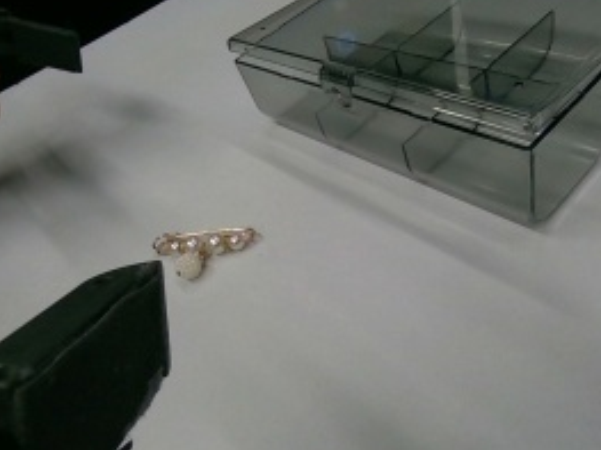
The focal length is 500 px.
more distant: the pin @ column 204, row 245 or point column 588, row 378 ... The pin @ column 204, row 245
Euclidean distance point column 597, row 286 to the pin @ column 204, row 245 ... 17.1 cm
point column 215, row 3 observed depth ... 51.1 cm
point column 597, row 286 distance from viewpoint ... 16.1 cm
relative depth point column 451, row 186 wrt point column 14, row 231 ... -11.7 cm
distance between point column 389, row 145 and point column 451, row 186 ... 3.5 cm
